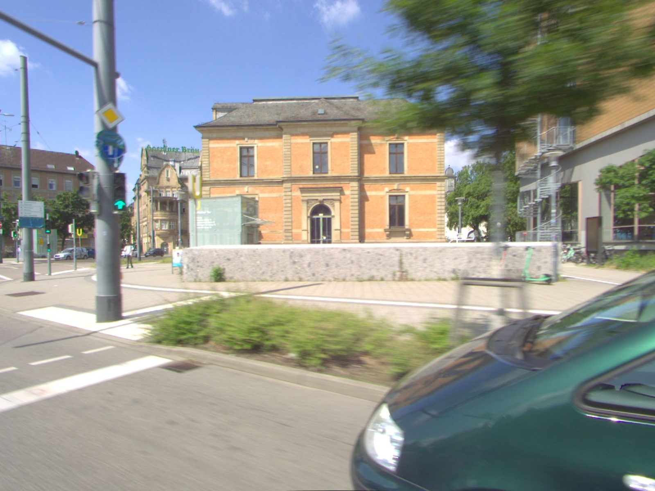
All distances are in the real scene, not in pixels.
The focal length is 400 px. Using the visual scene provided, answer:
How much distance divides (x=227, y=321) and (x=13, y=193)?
77.7 metres

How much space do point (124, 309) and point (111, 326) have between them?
2135 mm

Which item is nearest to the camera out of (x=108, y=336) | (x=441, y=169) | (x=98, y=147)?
(x=108, y=336)

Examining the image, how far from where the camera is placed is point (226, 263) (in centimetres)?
1624

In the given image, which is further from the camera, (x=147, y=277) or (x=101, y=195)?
(x=147, y=277)

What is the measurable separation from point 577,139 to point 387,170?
28.7m

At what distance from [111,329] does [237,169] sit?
27.1 metres

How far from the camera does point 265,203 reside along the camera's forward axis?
33442 millimetres

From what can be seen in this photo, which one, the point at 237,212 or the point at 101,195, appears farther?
the point at 237,212

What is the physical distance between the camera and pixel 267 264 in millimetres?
15883

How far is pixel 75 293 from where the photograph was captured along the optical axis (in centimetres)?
1393

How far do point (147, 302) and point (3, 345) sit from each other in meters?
4.61

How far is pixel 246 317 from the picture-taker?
19.3 ft

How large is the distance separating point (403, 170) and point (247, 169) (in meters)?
14.8

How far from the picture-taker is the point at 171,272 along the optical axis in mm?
21436

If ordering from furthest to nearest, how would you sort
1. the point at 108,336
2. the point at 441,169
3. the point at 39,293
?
the point at 441,169
the point at 39,293
the point at 108,336

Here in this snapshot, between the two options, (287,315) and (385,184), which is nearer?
(287,315)

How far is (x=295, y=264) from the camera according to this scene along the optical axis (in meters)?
15.6

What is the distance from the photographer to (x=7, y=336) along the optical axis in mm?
7521

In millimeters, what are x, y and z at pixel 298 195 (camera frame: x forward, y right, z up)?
(32515, -2359, 3858)

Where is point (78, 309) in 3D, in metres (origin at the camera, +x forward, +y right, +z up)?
(10.55, -6.48, -1.59)

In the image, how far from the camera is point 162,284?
620 inches

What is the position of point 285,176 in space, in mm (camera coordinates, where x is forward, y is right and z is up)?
(32557, -3349, 5360)
